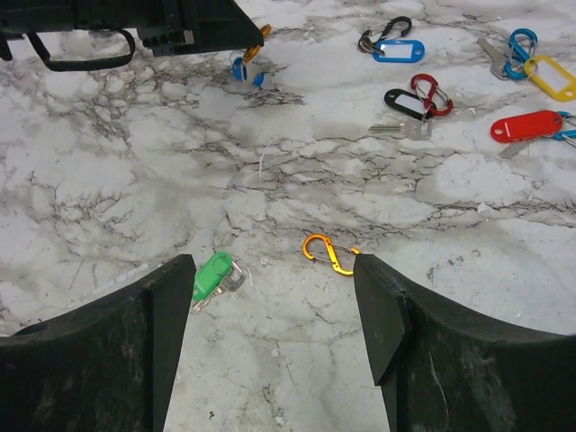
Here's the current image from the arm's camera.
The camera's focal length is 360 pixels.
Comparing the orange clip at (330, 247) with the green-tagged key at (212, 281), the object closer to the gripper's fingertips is the orange clip.
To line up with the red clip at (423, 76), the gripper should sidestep right.
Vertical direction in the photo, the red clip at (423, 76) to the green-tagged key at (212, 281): down.
